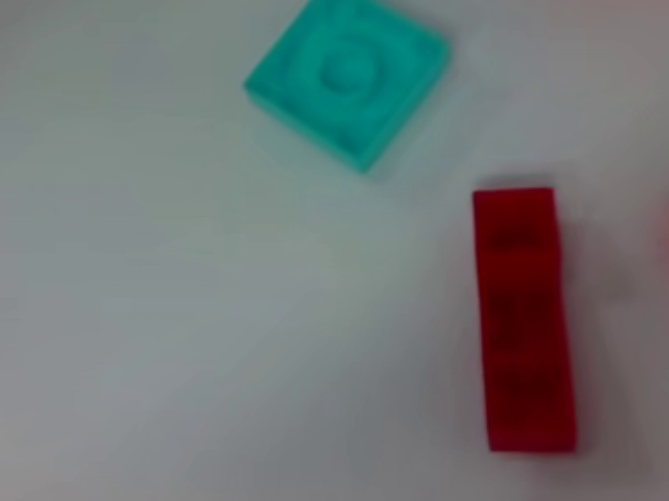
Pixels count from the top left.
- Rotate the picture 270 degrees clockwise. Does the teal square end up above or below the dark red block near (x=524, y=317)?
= below
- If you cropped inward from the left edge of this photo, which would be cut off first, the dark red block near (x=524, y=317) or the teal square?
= the teal square
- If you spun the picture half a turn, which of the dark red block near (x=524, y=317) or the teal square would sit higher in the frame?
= the dark red block
